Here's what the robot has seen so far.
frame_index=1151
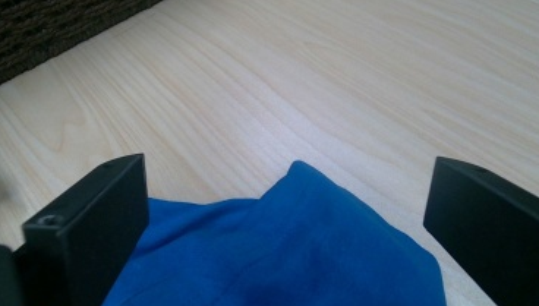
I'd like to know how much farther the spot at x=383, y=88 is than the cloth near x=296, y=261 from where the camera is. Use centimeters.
My estimate is 7.9 centimetres.

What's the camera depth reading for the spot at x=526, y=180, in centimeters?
It's about 18.0 centimetres away.

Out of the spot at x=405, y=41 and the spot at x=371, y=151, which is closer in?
The spot at x=371, y=151, it seems.

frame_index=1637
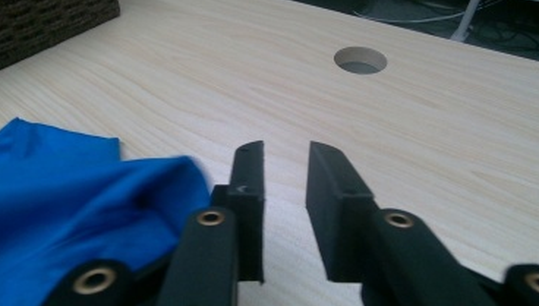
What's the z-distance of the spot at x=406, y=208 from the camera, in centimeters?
Roughly 19.7 centimetres from the viewpoint.

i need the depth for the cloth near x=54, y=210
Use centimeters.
Somewhere near 18.2 centimetres.

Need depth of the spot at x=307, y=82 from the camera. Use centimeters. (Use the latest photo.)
Its depth is about 28.5 centimetres.

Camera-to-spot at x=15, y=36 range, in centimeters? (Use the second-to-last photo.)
Its depth is about 21.4 centimetres.

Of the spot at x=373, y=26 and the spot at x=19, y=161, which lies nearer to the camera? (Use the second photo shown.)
The spot at x=19, y=161.

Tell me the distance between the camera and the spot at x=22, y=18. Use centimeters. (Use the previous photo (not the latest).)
About 21.1 centimetres.

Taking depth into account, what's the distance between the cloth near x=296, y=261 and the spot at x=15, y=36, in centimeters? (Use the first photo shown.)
About 24.4 centimetres, straight-line.

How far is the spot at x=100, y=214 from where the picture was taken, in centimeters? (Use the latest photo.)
Looks like 18.3 centimetres.

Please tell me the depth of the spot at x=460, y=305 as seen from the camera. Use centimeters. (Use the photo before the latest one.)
It's about 14.7 centimetres away.

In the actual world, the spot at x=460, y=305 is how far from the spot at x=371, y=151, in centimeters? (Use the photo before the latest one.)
That's roughly 8.6 centimetres.

